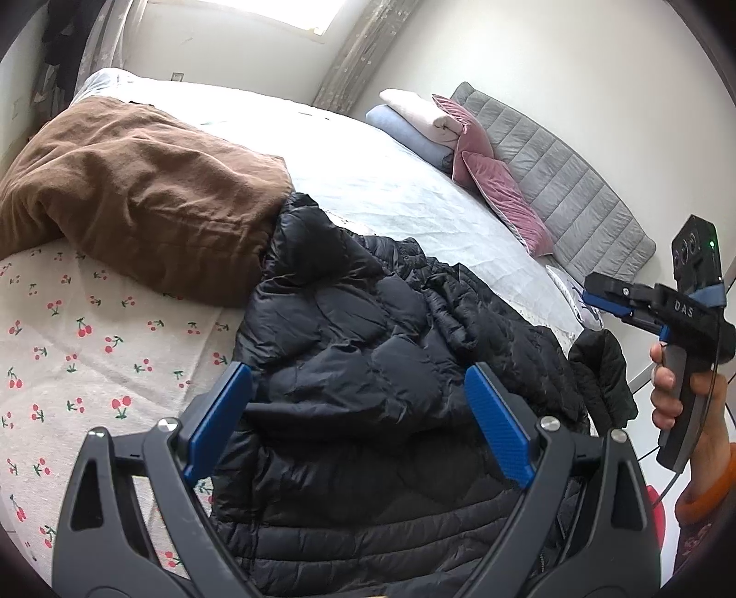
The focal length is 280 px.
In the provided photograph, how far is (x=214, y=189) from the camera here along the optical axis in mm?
214

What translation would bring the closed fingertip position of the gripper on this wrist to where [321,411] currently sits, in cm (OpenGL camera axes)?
(-2.1, -3.3, -2.1)

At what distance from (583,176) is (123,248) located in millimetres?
1997

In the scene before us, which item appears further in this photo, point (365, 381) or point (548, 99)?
point (548, 99)

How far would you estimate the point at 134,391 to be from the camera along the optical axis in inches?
4.97

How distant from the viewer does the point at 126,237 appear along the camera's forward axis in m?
0.16

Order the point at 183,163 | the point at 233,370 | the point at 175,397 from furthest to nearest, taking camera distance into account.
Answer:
the point at 183,163, the point at 175,397, the point at 233,370

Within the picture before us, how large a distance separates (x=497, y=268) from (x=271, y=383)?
0.65 meters

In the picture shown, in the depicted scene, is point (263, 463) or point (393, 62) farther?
point (393, 62)

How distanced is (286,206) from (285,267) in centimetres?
6.1

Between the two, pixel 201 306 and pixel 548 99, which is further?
pixel 548 99

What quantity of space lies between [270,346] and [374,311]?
0.335ft

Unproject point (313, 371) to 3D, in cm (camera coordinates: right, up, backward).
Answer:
(-2.8, -4.9, -17.0)

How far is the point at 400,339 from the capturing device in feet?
0.77

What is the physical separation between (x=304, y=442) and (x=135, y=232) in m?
0.20

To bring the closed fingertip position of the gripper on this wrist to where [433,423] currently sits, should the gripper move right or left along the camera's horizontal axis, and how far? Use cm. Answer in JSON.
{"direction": "right", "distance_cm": 5.7}

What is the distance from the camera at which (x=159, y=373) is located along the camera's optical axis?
145 millimetres

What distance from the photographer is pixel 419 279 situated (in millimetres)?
360

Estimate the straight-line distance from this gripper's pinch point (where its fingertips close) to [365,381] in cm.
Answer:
5.3

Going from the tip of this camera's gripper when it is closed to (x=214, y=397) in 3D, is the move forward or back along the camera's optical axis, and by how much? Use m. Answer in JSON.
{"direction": "back", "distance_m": 0.047}

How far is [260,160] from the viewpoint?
310mm

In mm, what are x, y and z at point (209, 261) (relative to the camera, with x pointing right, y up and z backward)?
(-114, 24, -196)

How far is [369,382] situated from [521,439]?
12.1 centimetres

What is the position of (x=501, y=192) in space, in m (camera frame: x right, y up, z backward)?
(0.737, 0.515, -1.268)

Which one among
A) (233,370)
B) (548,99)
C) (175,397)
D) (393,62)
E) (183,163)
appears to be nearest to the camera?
(233,370)

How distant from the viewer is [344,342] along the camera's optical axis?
0.645 ft

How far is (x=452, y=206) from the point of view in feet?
2.81
